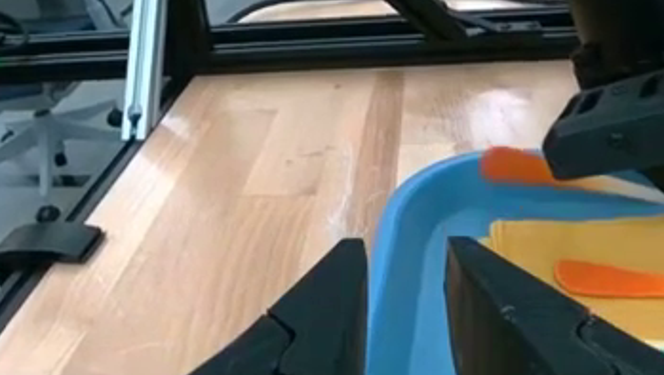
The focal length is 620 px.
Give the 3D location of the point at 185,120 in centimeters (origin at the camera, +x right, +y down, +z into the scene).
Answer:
(-11.0, -5.1, 46.5)

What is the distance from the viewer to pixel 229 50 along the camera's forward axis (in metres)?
0.53

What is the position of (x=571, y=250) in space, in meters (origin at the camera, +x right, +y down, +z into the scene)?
(0.112, 0.029, 0.286)

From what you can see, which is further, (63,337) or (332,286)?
(63,337)

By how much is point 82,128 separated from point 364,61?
182.2 cm

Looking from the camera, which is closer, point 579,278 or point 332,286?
point 332,286

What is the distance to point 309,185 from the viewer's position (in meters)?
0.37

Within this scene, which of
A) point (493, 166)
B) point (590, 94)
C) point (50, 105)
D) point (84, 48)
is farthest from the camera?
point (50, 105)

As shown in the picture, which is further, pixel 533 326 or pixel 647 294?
pixel 647 294

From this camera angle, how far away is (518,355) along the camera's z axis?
7.3 centimetres

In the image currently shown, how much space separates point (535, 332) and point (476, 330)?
0.02m

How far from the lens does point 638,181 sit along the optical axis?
1.002ft

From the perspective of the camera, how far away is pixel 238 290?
1.001 ft

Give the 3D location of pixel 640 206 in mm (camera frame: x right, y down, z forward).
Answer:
(155, 9, 306)

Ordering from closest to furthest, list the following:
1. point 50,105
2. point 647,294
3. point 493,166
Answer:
point 647,294 → point 493,166 → point 50,105

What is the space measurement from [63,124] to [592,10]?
2.09 m

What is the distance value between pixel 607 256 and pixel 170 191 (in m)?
0.25

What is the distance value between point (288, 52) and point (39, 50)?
0.815 ft

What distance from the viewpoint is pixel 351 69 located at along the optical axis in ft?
1.67

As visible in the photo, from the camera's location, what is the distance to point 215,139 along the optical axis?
43.5 centimetres

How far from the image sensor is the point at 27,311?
1.014 ft

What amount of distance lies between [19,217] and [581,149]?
1939mm

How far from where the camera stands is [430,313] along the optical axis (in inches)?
10.87
